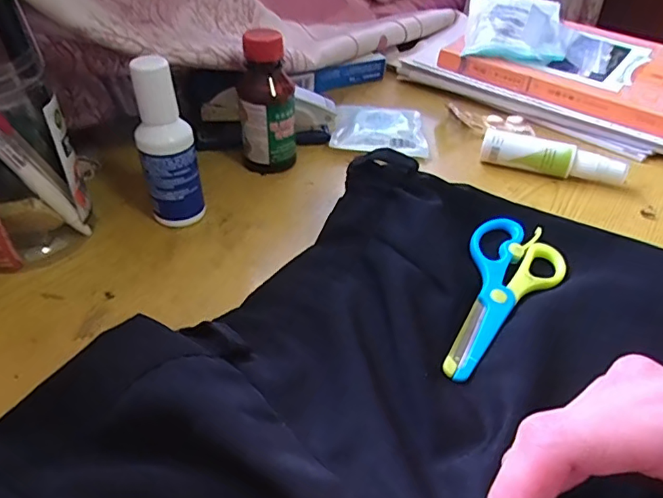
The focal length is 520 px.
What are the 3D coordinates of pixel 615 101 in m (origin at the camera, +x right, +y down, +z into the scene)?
(0.257, -0.133, 0.464)

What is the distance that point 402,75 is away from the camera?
560 millimetres

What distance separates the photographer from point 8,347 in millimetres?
281

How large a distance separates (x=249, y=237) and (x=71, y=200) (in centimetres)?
11.2

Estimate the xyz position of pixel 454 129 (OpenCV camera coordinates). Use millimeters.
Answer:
(116, -112, 487)

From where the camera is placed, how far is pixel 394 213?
315mm

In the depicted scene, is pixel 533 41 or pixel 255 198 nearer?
pixel 255 198

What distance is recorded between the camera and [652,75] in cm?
50.5

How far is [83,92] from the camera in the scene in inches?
16.58

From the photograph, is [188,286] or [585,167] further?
[585,167]

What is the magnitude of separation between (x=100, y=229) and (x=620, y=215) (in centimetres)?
37.9

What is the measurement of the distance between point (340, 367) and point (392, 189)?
12.6 centimetres

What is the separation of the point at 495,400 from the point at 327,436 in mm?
85

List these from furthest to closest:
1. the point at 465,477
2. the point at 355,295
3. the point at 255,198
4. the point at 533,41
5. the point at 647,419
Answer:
the point at 533,41
the point at 255,198
the point at 355,295
the point at 465,477
the point at 647,419

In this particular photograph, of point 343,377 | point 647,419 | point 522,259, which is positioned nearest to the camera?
point 647,419

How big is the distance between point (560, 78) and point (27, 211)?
457mm

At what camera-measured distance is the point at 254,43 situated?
36.5 cm

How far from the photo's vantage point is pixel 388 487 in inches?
7.78

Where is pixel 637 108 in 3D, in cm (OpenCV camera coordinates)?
(27.4, -12.5, 45.7)

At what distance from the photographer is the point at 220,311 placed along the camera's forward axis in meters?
0.30

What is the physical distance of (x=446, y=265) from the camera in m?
0.29

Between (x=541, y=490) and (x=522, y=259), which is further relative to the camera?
(x=522, y=259)

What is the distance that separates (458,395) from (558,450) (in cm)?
10.4
